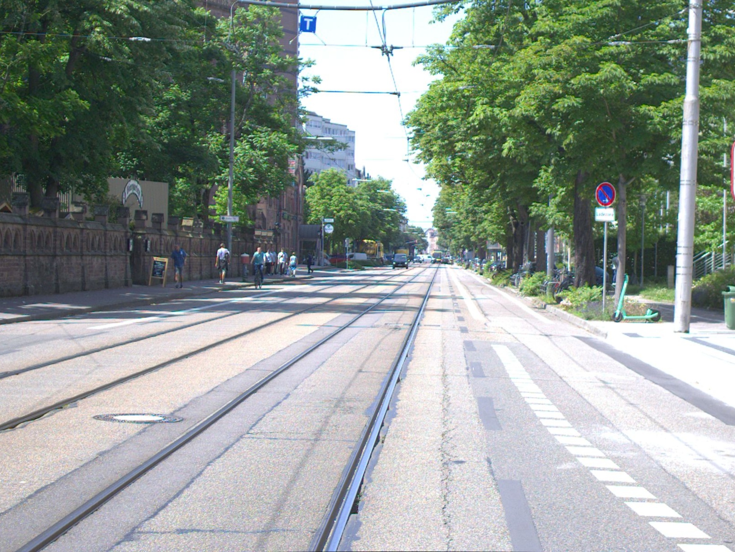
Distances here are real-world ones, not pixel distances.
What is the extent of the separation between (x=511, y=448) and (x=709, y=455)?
167cm

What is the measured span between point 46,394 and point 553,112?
84.3 ft

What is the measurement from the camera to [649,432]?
14.4m

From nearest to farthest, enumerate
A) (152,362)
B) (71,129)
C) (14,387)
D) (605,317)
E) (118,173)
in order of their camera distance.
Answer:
(14,387)
(152,362)
(605,317)
(71,129)
(118,173)

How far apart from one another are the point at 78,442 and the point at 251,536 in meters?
4.26

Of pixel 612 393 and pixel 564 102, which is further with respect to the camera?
pixel 564 102

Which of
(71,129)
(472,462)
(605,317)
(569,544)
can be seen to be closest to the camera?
(569,544)

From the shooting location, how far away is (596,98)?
38.2 m

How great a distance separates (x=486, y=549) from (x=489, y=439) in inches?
192

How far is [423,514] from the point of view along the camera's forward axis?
937cm

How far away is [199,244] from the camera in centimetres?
7137

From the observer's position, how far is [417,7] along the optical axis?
31.4 meters

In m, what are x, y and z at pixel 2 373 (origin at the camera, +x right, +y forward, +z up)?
(-4.38, 18.98, -1.16)

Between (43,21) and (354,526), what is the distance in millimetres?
42489

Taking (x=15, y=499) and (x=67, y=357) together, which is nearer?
(x=15, y=499)

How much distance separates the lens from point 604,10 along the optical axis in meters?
38.8

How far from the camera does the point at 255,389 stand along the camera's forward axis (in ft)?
57.6

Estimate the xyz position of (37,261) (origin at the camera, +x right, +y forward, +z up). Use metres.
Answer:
(-9.15, 43.80, 0.40)

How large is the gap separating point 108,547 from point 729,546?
3.38m

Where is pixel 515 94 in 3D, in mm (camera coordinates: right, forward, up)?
(4625, 48993, 5604)

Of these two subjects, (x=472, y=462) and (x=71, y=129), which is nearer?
(x=472, y=462)

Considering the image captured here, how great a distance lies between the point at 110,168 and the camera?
63.1 m

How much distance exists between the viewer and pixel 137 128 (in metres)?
67.3
